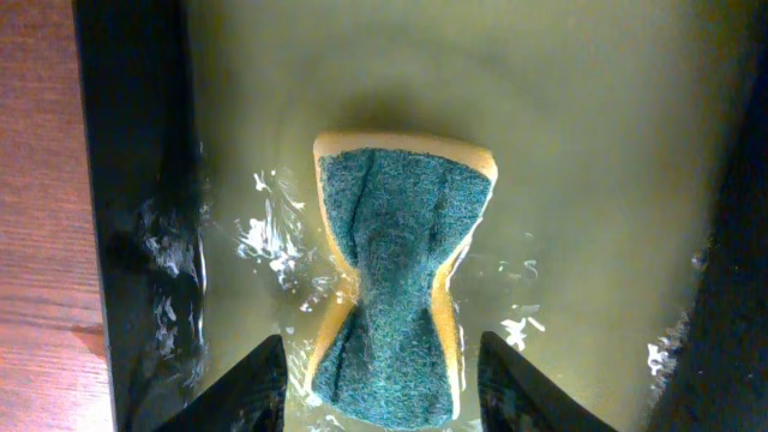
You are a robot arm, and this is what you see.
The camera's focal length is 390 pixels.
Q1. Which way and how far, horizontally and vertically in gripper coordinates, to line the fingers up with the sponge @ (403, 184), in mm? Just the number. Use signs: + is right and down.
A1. (6, -32)

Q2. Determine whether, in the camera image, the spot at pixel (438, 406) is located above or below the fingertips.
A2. below

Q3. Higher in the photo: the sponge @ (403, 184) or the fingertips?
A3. the sponge @ (403, 184)

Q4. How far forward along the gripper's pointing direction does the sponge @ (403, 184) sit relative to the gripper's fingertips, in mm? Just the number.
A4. 33

